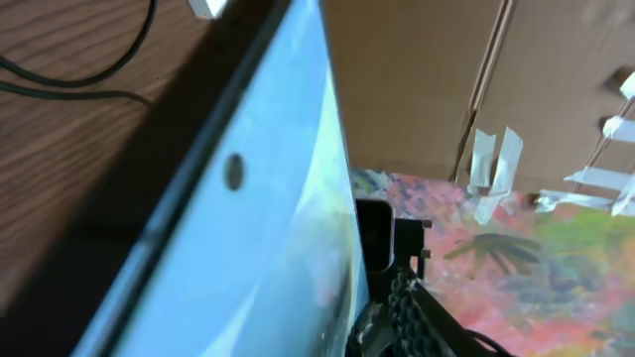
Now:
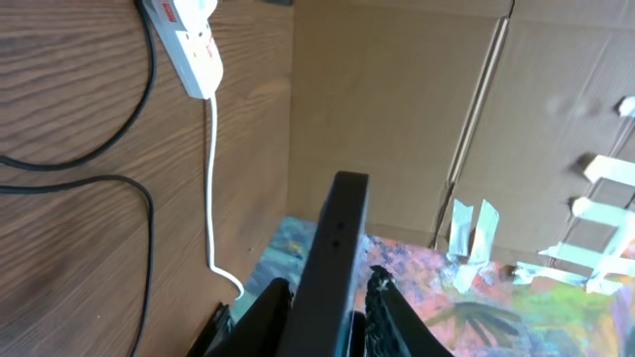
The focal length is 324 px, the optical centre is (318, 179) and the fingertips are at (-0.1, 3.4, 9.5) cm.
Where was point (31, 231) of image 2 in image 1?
[58, 151]
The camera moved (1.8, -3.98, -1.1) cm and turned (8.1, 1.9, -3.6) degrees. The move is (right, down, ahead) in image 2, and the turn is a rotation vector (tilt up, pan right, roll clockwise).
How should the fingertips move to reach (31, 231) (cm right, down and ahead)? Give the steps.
Same point in image 1: (58, 151)
Lens distortion: small
Without the rotation = (58, 151) rotated by (-8.1, -1.9, 3.6) degrees = (42, 180)
Parallax in y = 180 - 231 = -51 px
Pixels from centre = 180 - 179 = 1 px
Depth = (focal length · move down - pixels from centre · move ahead) / parallax = (324 · (-3.98) - 1 · (-1.1)) / (-51) = (-1289.52 - (-1.1)) / (-51) = -1288.42 / (-51) = 25.3 cm
Right of the camera ≈ -22.8 cm
Down from the camera ≈ 4.1 cm
Offset = (right, down, depth) - fingertips = (-22.8, 4.1, 25.3) - (-0.1, 3.4, 9.5) = (-22.7, 0.7, 15.8) cm
Between the fingers? no
